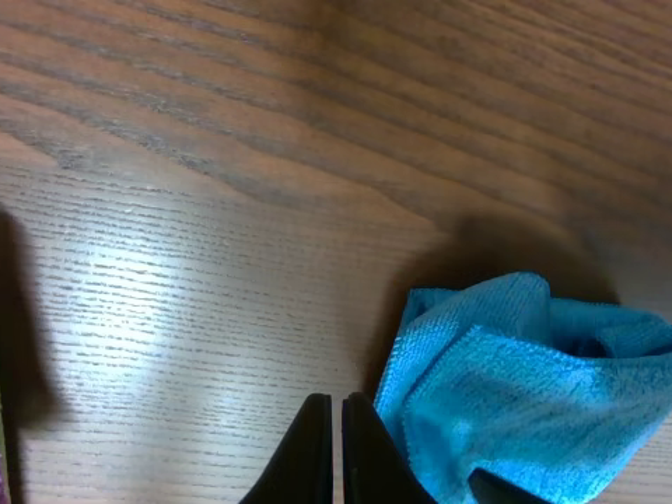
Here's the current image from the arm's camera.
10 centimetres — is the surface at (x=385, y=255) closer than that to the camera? no
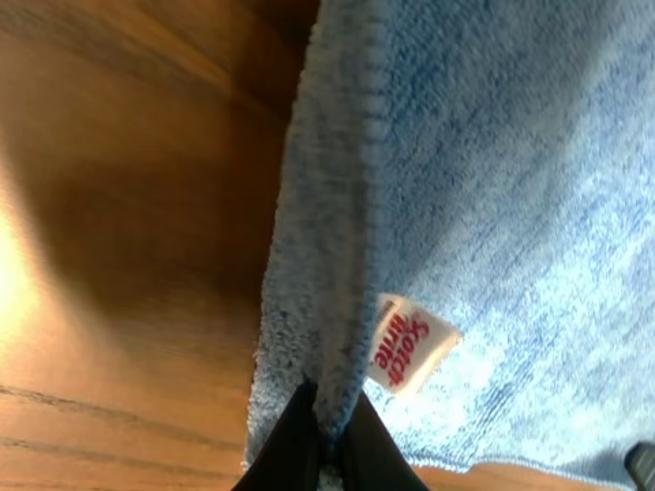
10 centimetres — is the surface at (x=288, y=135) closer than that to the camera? yes
